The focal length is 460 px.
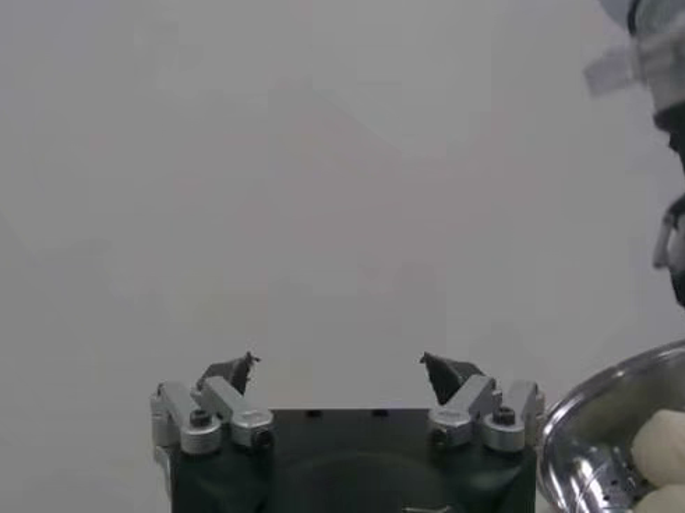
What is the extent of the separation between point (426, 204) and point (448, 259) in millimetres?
81

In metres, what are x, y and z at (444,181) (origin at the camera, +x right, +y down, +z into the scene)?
(0.136, -0.101, 0.630)

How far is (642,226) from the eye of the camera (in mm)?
673

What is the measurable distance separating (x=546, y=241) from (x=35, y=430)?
2.327ft

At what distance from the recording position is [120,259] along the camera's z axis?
0.55m

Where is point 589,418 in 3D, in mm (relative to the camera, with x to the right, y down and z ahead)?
(235, 155, 449)

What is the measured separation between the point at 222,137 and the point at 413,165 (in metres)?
0.25

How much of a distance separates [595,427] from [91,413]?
1.835 feet

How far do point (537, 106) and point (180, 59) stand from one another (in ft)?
1.60

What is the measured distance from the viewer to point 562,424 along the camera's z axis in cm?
44.1

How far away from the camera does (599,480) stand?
428mm

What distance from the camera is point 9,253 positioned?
530mm

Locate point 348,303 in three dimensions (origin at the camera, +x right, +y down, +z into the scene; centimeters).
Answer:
(0.6, 6.1, 60.1)

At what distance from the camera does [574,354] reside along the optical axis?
66.0cm

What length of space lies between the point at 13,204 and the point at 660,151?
0.87 metres

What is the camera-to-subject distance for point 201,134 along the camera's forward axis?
0.57 meters

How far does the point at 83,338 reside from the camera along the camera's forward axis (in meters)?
0.54

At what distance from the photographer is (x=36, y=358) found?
1.755 feet
